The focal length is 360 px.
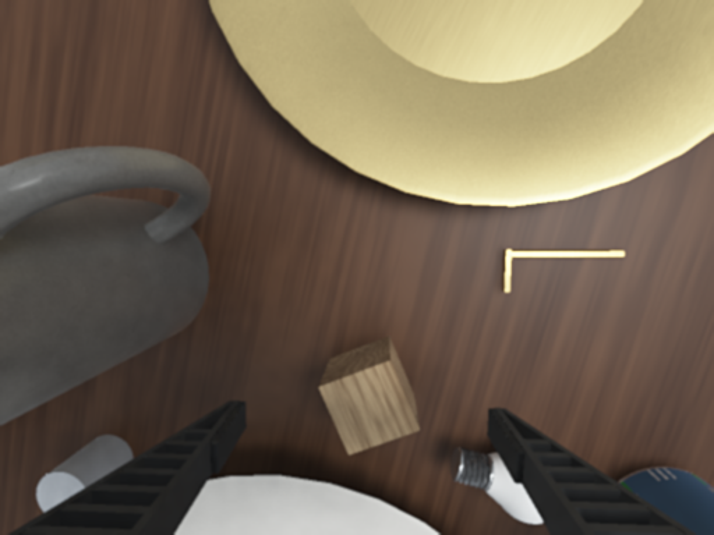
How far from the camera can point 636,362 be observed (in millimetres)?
158

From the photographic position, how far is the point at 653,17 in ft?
0.448

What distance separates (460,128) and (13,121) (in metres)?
0.201

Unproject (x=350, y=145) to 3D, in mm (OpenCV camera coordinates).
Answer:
(-2, -47, 139)

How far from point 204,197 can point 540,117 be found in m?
0.129

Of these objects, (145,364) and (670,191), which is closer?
(670,191)

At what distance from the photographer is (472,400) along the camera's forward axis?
0.166m

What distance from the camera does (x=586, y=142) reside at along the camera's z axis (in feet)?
0.445

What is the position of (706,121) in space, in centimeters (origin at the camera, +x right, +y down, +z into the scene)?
(12.4, -5.2, 12.8)

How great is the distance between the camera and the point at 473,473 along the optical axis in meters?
0.149

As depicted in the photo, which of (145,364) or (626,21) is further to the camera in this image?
(145,364)

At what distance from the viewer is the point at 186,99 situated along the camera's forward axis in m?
0.160

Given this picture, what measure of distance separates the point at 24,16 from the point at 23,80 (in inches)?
1.07

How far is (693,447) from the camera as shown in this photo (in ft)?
0.528

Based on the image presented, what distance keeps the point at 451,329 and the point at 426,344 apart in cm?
1.3

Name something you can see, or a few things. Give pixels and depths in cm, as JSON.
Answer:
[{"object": "cube", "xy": [368, 396], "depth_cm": 13.8}, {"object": "bulb", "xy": [494, 482], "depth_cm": 14.7}, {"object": "cap", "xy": [82, 470], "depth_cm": 15.8}, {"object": "mug", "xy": [92, 266], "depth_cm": 10.3}, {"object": "hex key", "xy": [550, 254], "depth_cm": 15.3}]

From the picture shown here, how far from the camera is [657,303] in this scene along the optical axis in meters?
0.155

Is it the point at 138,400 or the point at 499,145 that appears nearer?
the point at 499,145
